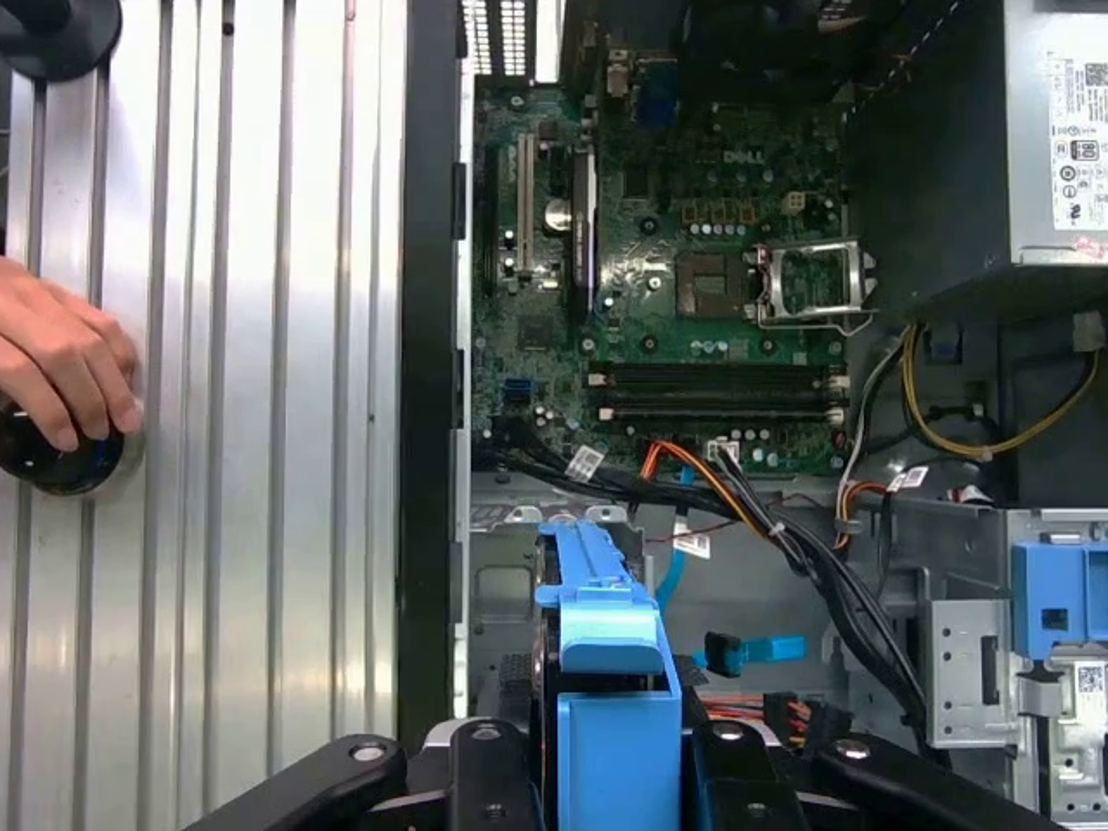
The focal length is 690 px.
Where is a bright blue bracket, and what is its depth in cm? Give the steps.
Position in the image: (1060, 580)
Endpoints: (1060, 544), (1060, 643)
Size in pixels = 643 − 544 = 99 px
True size ≈ 3.9 cm
Depth = focal length × true size / size in pixels = 690 × 3.9 / 99 = 27.2 cm
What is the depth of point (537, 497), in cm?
41.0
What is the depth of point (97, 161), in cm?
44.5
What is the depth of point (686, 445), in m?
0.41
